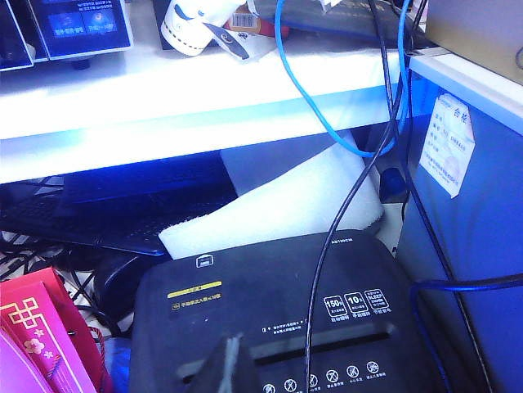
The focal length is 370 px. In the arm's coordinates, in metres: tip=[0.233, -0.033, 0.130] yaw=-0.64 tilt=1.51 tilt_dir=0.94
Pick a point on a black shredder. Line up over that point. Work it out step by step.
Black shredder: pixel (278, 327)
Spot straight below the gripper: below the image
Gap right in the image ≈ 0.001 m
Gap up in the image ≈ 0.194 m
Image right, in the arm's axes = (cos(yaw), sin(yaw)) = (cos(-0.64), sin(-0.64)) = (0.802, -0.597)
Image up, in the arm's axes = (-sin(yaw), cos(yaw)) = (0.597, 0.802)
Move = gap right × image right + gap up × image up = 0.001 × (0.802, -0.597) + 0.194 × (0.597, 0.802) = (0.117, 0.155) m
Goal = tip + move = (0.233, -0.033) + (0.117, 0.155) = (0.350, 0.122) m
Distance to move = √(0.117² + 0.155²) = 0.194 m
Already lined up (within 0.02 m)? 0.194 ≥ 0.02, so no
